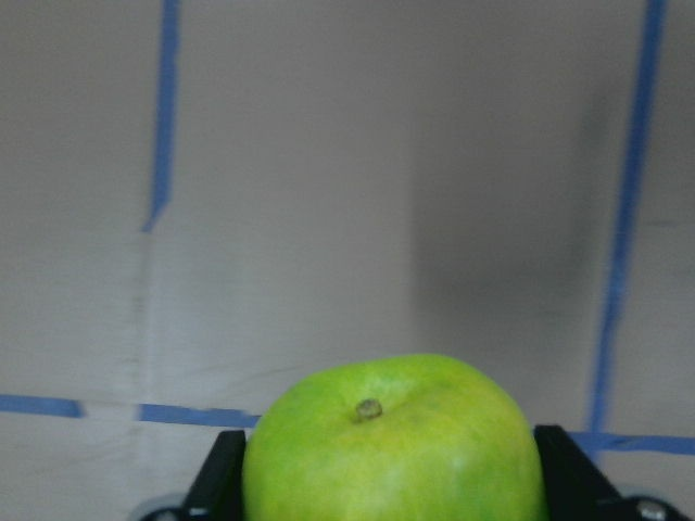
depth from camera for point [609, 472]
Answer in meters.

0.277

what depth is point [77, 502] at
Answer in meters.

0.284

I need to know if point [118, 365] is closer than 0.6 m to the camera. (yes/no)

yes

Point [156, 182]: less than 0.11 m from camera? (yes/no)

no

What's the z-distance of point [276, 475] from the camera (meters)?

0.146

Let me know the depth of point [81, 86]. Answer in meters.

0.261

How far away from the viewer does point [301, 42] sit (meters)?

0.257

